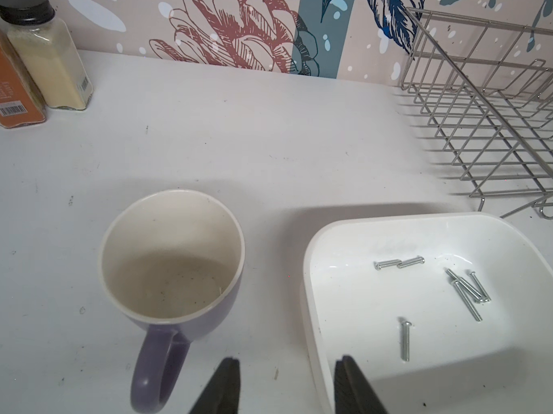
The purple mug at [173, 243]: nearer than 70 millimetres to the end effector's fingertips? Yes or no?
No
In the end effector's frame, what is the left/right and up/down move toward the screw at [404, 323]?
Right 115 millimetres / down 125 millimetres
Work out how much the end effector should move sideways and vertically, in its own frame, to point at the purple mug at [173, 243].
Left 92 millimetres / down 31 millimetres
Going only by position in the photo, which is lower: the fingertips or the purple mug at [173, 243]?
The fingertips
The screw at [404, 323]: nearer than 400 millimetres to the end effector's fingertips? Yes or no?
Yes
